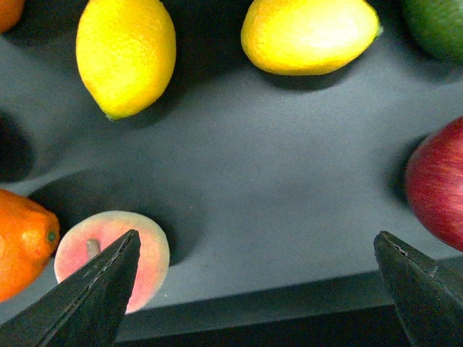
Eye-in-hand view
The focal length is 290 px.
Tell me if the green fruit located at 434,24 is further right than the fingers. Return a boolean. True
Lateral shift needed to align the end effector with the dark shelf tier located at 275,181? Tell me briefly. It comes to 2.6 cm right.
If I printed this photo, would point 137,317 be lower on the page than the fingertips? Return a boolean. True.
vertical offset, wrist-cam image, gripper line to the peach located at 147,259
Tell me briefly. About 8.6 cm down.
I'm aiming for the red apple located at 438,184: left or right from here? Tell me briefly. Right for the red apple located at 438,184.
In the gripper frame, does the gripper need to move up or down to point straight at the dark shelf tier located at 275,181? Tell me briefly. Move the gripper down.
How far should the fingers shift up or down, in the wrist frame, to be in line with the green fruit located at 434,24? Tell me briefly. Move 6.3 cm up.
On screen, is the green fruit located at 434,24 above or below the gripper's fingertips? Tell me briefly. In the 2D image, the green fruit located at 434,24 is above the gripper's fingertips.
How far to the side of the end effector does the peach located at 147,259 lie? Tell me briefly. About 6.9 cm left.
